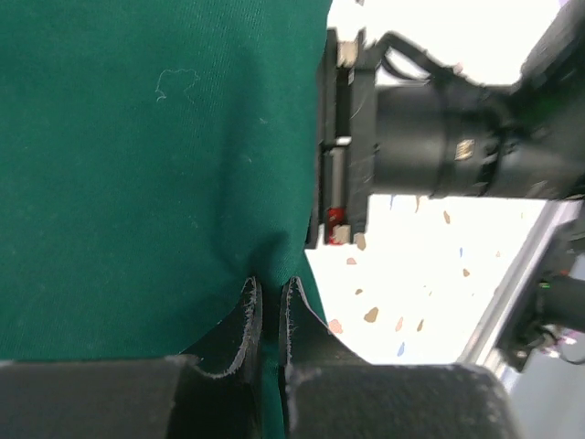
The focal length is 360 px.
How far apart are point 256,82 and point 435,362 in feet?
0.418

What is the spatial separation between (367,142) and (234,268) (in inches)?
3.05

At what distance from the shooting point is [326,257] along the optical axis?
0.281 m

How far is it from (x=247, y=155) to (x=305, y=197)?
2.9 cm

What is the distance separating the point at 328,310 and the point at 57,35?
0.238 meters

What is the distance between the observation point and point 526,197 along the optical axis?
170 mm

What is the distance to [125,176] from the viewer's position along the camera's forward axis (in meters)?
0.145

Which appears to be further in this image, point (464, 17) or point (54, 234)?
point (464, 17)

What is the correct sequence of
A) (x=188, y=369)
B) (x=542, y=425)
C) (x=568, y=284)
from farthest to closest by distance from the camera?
(x=542, y=425) > (x=568, y=284) > (x=188, y=369)

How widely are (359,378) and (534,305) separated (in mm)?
510

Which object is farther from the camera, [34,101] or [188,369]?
[34,101]

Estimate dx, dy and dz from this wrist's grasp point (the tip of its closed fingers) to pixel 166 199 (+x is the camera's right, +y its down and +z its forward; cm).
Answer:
(-4.7, -3.4, 0.2)

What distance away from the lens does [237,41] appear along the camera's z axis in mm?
134

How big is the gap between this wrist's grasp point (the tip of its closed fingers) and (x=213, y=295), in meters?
0.030

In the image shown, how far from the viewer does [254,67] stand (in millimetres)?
136

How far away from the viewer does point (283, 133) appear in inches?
5.57

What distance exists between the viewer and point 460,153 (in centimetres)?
15.7

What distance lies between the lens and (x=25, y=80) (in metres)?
0.132

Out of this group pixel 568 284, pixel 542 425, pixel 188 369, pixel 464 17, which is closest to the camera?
pixel 188 369

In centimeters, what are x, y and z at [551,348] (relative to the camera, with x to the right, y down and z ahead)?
(33.8, 16.8, 47.0)

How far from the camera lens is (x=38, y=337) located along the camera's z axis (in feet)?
0.475

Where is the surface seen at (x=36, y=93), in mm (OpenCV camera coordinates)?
(-100, -49, 134)

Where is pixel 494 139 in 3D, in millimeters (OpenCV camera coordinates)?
(85, -36, 154)

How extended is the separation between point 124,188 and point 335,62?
0.103 metres

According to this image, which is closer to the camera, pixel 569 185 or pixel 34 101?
pixel 34 101

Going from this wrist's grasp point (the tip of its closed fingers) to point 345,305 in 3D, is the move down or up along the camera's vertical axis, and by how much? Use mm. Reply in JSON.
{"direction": "down", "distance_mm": 44}

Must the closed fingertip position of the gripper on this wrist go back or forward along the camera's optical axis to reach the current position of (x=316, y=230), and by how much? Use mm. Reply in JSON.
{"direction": "forward", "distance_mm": 26}
